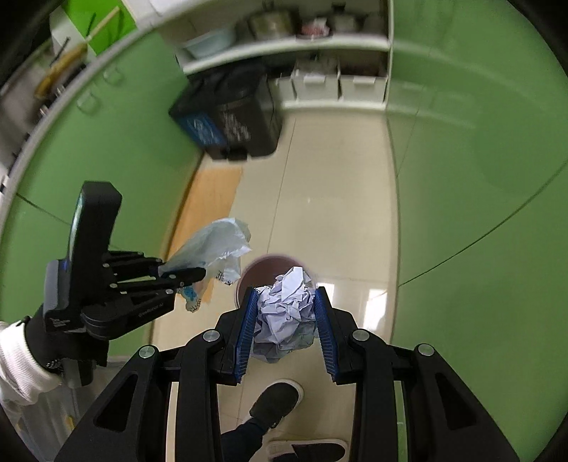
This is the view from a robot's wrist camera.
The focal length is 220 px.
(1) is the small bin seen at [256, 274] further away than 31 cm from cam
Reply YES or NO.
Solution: YES
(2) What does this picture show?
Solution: A wide-angle view looks down past a black gripper holding a crumpled whitish item, while a second black gripper on the left holds a piece of clear plastic over a small round bin.
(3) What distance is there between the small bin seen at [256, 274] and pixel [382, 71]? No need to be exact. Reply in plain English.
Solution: ~106 cm
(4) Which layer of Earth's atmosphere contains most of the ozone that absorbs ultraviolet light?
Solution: The stratosphere contains most of the ozone.
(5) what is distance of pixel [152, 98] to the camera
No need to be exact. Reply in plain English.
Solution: Approximately 60 cm.
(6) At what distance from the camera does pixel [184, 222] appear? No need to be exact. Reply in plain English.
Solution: About 95 cm.
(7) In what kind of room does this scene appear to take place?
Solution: It appears to be a kitchen with glossy green cabinets and a pale tiled floor.
